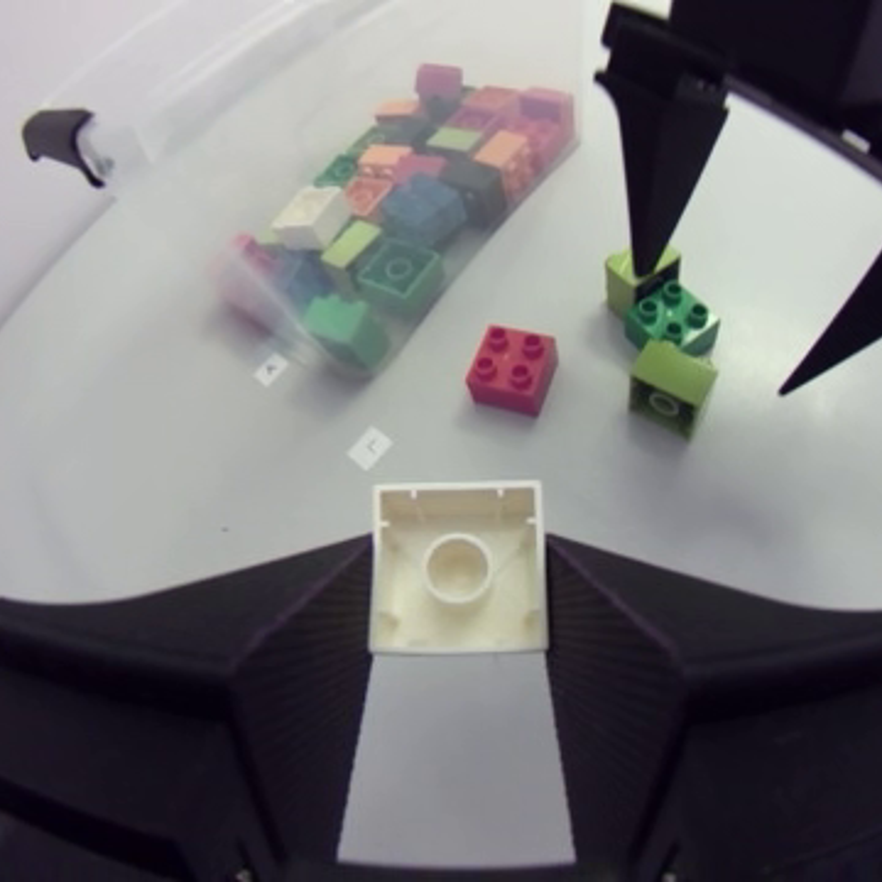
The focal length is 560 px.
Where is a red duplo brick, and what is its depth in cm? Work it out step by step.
Position in the image: (510, 368)
Endpoints: (473, 360), (552, 378)
Span in the image = sqrt((552 - 473)^2 + (378 - 360)^2) = 81 px
Physical span: about 3.5 cm
Distance = focal length * physical span / span in the image = 560 * 3.5 / 81 = 24.2 cm
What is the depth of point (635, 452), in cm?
22.4
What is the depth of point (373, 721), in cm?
19.3
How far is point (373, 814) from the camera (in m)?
0.172
